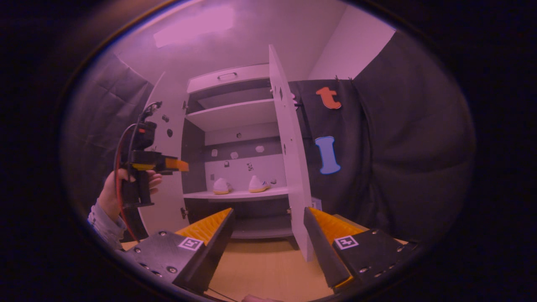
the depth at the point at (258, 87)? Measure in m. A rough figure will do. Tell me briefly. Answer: 0.68 m, roughly.
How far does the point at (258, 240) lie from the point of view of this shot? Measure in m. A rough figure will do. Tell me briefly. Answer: Somewhere near 0.54 m.
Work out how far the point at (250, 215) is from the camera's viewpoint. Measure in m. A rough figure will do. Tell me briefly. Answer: 0.70 m from the camera.
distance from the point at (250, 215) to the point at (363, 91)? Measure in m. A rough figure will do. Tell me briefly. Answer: The distance is about 1.43 m.
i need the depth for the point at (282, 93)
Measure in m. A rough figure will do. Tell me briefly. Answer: It's about 0.33 m away.
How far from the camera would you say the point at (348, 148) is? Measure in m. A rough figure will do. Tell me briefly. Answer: Around 0.92 m.
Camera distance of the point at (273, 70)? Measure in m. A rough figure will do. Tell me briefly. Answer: Roughly 0.42 m.
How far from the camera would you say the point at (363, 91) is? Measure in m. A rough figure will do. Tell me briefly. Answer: Around 0.87 m.
